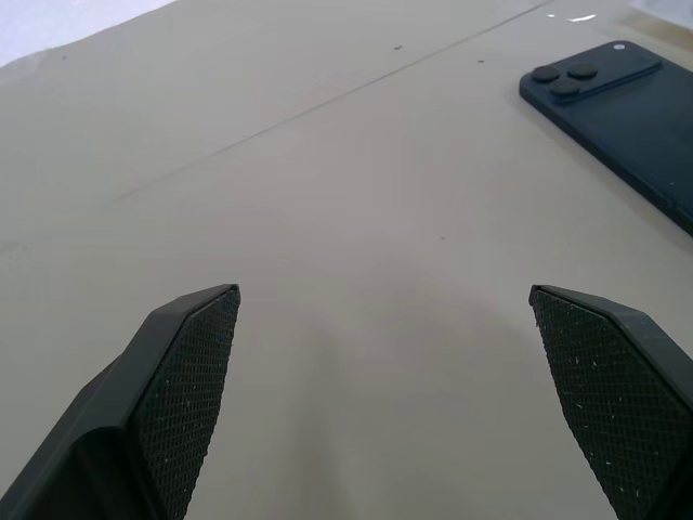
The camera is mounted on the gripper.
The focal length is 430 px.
Out of the spot at <218, 402> and the spot at <501, 34>, closest to the camera is the spot at <218, 402>.
Of the pair the spot at <209, 436> and the spot at <676, 191>, the one farther out is the spot at <676, 191>.
The real-world distance between the spot at <209, 436> and the spot at <620, 428> is approximately 7.3cm.
The scene depth at the spot at <578, 131> is 21.7cm.
